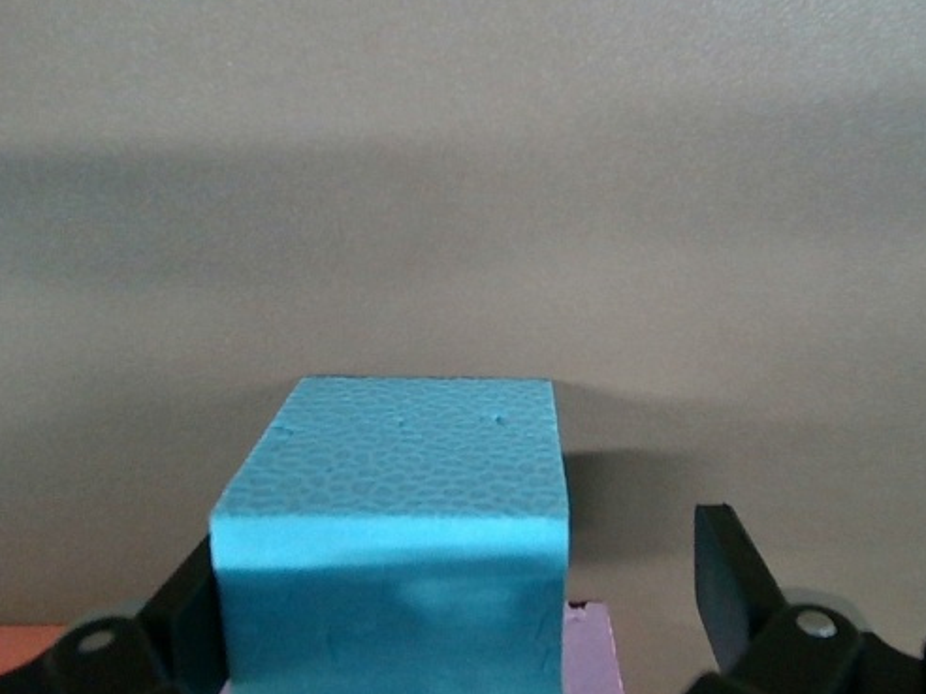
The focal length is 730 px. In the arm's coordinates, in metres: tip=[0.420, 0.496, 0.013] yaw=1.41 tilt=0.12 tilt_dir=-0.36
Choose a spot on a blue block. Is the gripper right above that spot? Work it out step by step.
Blue block: pixel (390, 525)
Where the gripper would land: (483, 516)
Offset right in the picture: about -0.011 m
Offset up in the picture: about 0.026 m
Picture right, in the arm's axes = (cos(yaw), sin(yaw)) = (cos(1.41), sin(1.41)) = (0.160, 0.987)
Picture up, in the arm's axes = (-sin(yaw), cos(yaw)) = (-0.987, 0.160)
Move = offset right * picture right + offset up * picture up = -0.011 * (0.160, 0.987) + 0.026 * (-0.987, 0.160) = (-0.027, -0.007) m
Goal = tip + move = (0.420, 0.496) + (-0.027, -0.007) = (0.393, 0.489) m
Length of the move = sqrt((-0.027)^2 + (-0.007)^2) = 0.028 m
Lined up (within 0.02 m)? 0.028 >= 0.02, so no
